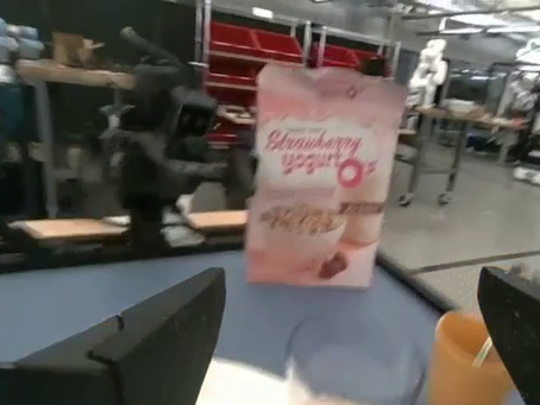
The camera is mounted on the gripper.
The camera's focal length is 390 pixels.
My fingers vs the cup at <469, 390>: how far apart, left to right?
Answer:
right by 123 millimetres
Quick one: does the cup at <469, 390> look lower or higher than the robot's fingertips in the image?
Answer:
lower
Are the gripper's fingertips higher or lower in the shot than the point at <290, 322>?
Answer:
higher
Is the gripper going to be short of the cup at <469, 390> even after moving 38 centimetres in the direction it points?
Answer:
nope
